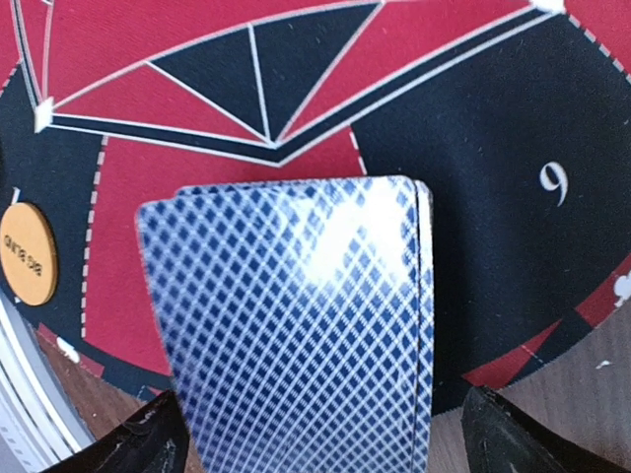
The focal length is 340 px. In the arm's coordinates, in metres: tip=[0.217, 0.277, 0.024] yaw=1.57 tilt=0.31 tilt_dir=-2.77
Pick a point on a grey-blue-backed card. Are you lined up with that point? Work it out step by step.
Grey-blue-backed card: pixel (292, 288)
Spot straight below the gripper: (325, 413)
Gap right in the image ~ -0.004 m
Gap up in the image ~ 0.046 m
Image right, in the arm's axes = (cos(yaw), sin(yaw)) = (cos(1.57), sin(1.57)) = (0.001, 1.000)
Image up, in the arm's axes = (-sin(yaw), cos(yaw)) = (-1.000, 0.001)
Move = gap right * image right + gap up * image up = -0.004 * (0.001, 1.000) + 0.046 * (-1.000, 0.001) = (-0.046, -0.004) m
Goal = tip + move = (0.217, 0.277) + (-0.046, -0.004) = (0.171, 0.273) m
Length of the move = sqrt((-0.046)**2 + (-0.004)**2) = 0.046 m
Lined up (within 0.02 m)? 0.046 >= 0.02, so no
